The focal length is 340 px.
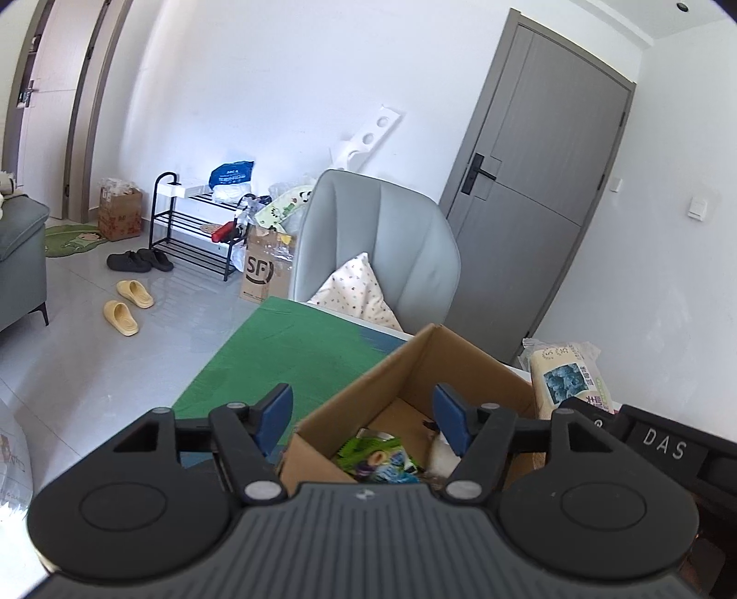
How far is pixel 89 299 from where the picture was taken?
1.296 meters

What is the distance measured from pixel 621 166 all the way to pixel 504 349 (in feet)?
4.386

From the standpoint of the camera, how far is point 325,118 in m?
1.602

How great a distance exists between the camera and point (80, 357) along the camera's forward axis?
1.016 meters

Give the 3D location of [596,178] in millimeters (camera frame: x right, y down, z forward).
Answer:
(1311, -735, 1505)

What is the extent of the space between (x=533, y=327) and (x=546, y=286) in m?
0.270

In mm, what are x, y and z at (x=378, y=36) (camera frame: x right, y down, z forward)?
(77, -1417, 1370)

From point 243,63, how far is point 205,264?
1223 mm

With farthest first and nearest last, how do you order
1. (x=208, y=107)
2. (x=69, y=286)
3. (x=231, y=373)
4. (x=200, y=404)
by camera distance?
1. (x=208, y=107)
2. (x=69, y=286)
3. (x=231, y=373)
4. (x=200, y=404)

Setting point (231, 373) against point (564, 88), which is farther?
point (564, 88)

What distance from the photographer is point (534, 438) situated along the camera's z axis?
0.088 meters

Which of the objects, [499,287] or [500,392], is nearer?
[500,392]

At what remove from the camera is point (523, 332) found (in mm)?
1963

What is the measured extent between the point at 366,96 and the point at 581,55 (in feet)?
4.191

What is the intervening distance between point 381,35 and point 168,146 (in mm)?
1441

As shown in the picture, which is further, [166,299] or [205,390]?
[166,299]

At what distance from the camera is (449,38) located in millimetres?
1325

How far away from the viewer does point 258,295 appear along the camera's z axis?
1.727m

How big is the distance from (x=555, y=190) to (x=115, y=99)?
283.6 centimetres

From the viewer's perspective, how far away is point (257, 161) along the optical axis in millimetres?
1745

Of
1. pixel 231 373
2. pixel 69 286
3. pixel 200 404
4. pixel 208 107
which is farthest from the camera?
pixel 208 107

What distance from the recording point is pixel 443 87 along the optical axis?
57.19 inches

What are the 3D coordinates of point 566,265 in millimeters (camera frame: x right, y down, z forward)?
(1178, -252, 1731)
